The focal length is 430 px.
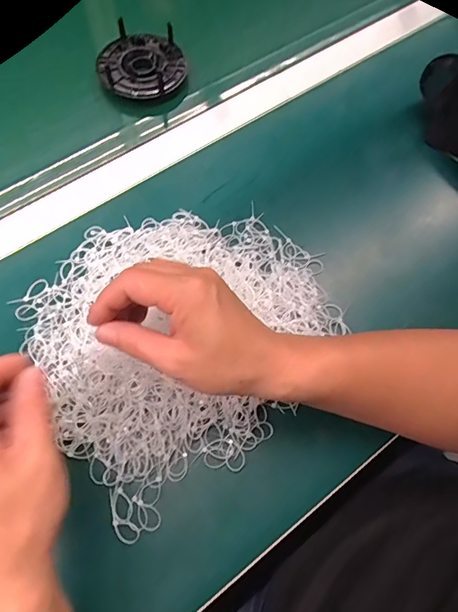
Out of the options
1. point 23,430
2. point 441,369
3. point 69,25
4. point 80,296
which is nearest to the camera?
point 23,430

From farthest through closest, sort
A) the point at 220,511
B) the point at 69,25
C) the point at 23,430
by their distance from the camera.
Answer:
the point at 69,25 > the point at 220,511 > the point at 23,430

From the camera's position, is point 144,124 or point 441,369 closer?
point 441,369

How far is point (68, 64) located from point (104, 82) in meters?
0.058

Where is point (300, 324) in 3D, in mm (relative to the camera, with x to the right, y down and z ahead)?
(63, 17, 386)

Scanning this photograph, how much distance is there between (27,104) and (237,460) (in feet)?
1.429

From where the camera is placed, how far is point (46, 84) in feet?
1.580

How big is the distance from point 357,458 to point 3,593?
0.255 metres

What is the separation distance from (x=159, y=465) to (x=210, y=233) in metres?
0.214

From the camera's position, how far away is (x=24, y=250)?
42.9cm

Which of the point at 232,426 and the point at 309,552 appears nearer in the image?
the point at 232,426

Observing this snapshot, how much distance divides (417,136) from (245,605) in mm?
537

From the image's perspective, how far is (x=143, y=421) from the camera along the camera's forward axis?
1.163ft

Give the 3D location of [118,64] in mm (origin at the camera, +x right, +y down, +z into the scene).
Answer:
(-125, -272, 489)

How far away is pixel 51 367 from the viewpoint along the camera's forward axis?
36.6 cm

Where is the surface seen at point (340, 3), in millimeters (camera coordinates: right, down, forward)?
(135, -366, 526)

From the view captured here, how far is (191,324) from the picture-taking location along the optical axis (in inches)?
10.71

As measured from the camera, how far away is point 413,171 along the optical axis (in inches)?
19.00

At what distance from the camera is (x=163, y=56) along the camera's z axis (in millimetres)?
491

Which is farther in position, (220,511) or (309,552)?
(309,552)

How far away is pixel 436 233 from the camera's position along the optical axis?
48.6cm

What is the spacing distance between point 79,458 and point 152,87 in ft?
1.257

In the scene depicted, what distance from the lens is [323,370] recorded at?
0.295 metres
